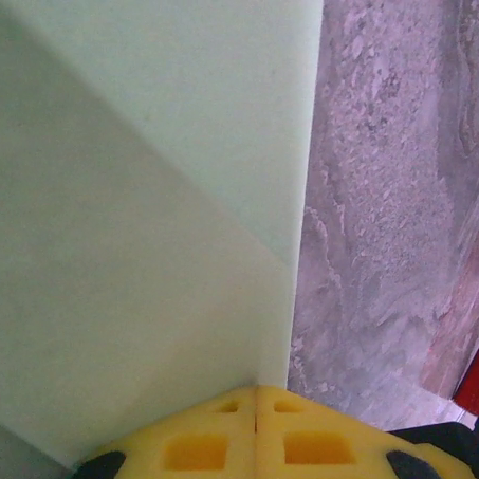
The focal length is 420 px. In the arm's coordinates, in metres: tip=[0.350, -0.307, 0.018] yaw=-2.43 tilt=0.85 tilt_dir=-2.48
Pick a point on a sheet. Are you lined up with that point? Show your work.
Sheet: pixel (95, 234)
Going straight down, the gripper lands at: (242, 403)
Gap right in the picture ≈ -0.028 m
Gap up in the picture ≈ 0.052 m
Picture right, in the arm's axes = (cos(yaw), sin(yaw)) = (cos(-2.43), sin(-2.43)) = (-0.757, -0.653)
Picture up, in the arm's axes = (-sin(yaw), cos(yaw)) = (0.653, -0.757)
Move = gap right × picture right + gap up × picture up = -0.028 × (-0.757, -0.653) + 0.052 × (0.653, -0.757) = (0.055, -0.021) m
Target = tip + move = (0.350, -0.307) + (0.055, -0.021) = (0.405, -0.328) m
Length of the move = √(0.055² + (-0.021)²) = 0.059 m
Lined up (within 0.02 m)? 0.059 ≥ 0.02, so no
